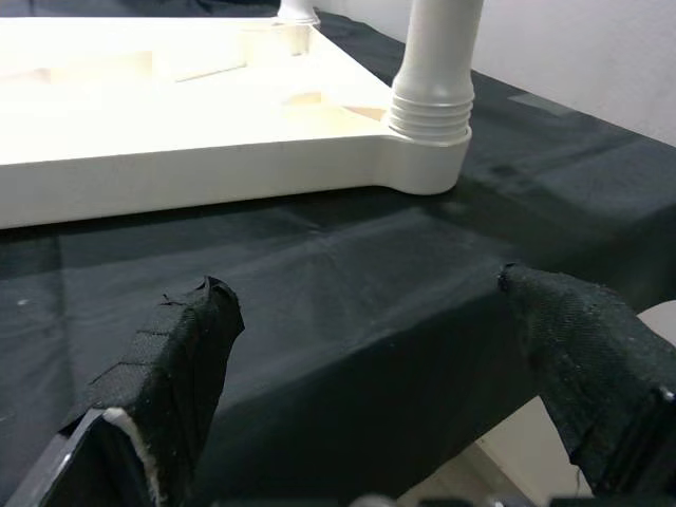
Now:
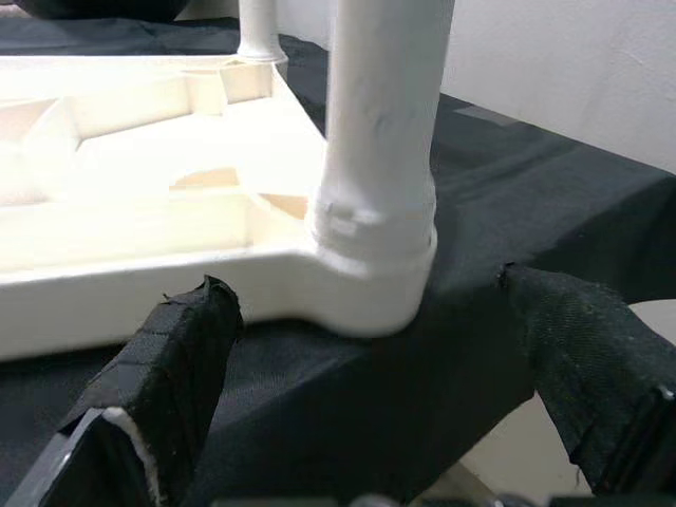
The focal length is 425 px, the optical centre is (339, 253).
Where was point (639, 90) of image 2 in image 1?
out of view
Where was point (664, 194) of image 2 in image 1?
out of view
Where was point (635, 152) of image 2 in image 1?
out of view
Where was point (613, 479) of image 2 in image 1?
on the gripper
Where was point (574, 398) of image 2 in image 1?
on the gripper
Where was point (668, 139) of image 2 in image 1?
out of view
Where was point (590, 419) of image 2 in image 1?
on the gripper
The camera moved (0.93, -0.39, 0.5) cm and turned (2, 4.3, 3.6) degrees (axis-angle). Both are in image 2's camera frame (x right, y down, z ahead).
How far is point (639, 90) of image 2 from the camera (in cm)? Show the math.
In image 1: out of view, so can't triangulate
Depth ≈ 40.5 cm
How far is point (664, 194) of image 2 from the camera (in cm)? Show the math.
In image 1: out of view, so can't triangulate
Depth ≈ 31.7 cm
